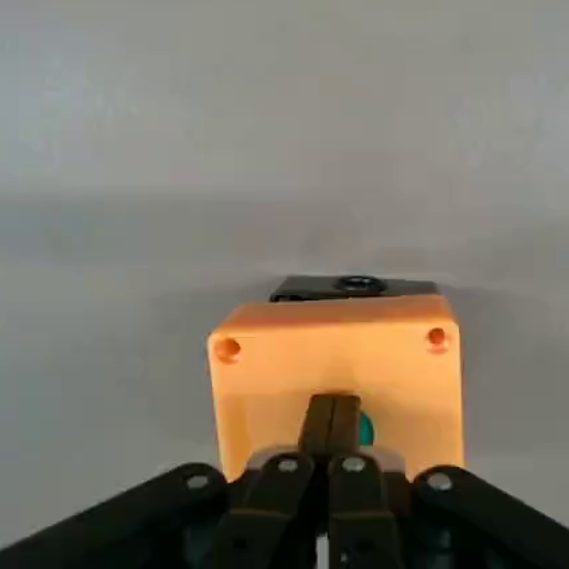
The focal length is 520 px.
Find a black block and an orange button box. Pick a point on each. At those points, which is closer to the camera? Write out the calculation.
Black block: pixel (316, 286), depth: about 22.2 cm
Orange button box: pixel (255, 373), depth: about 16.0 cm
Depths: 16.0 < 22.2
Closer: orange button box
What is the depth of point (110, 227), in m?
0.234
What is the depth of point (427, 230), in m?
0.230
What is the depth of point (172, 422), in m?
0.247
